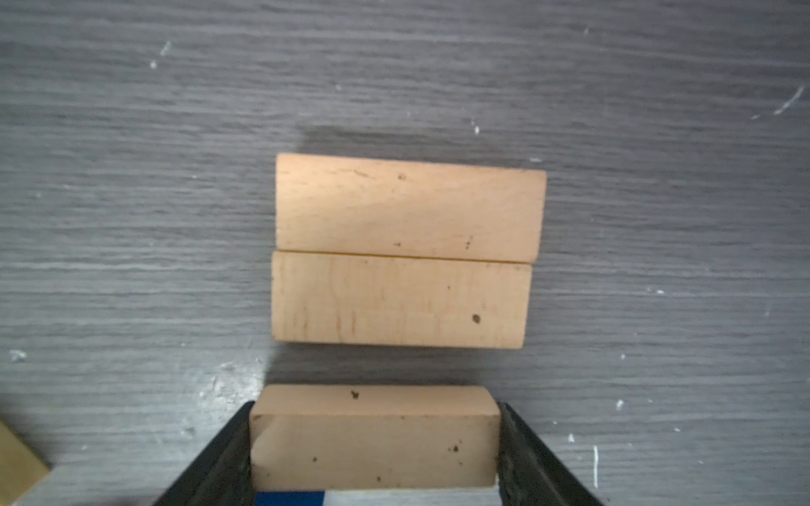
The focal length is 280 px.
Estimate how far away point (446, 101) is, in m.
0.087
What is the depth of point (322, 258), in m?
0.078
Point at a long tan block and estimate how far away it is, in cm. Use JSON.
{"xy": [336, 436], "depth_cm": 8.0}
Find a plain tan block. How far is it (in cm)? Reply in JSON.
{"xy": [352, 299], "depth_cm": 8.0}
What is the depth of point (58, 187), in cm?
8.6
